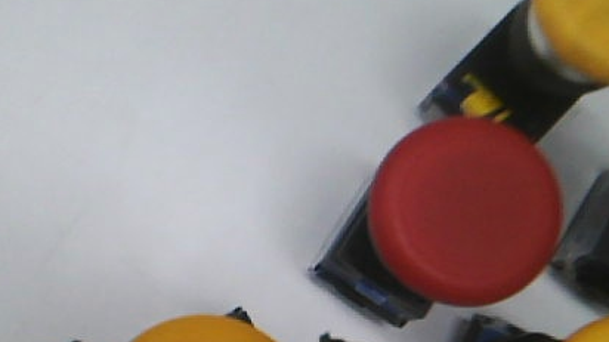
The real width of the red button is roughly 38 millimeters.
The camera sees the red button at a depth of 146 millimeters.
